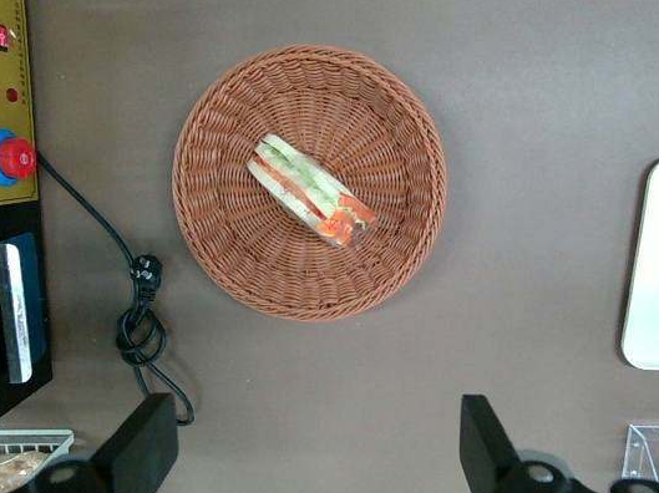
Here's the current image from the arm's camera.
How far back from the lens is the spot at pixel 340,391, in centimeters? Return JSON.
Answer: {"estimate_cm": 61.9}
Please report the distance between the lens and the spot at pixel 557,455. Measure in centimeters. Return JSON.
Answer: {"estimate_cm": 61.6}
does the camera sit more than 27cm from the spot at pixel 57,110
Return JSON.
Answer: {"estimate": true}
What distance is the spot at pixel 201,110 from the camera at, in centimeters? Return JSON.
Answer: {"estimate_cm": 51.2}
